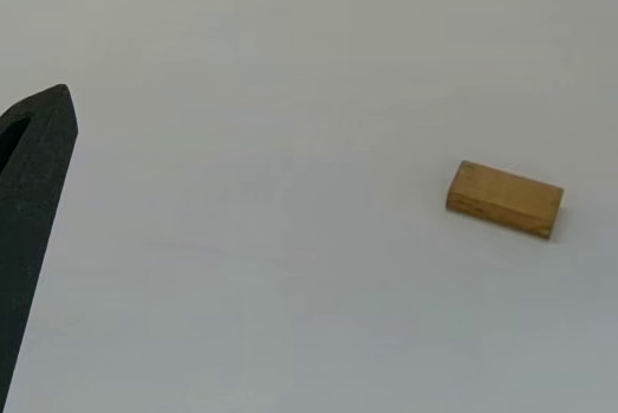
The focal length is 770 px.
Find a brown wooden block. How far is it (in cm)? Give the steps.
Location: (490, 194)
Endpoints: (451, 183), (557, 214)
Apparent size = sqrt((557 - 451)^2 + (214 - 183)^2) = 110 px
Real size ≈ 5.8 cm
Depth = focal length * real size / apparent size = 770 * 5.8 / 110 = 40.6 cm
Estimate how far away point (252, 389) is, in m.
0.343
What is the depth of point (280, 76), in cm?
53.3
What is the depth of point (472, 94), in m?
0.512
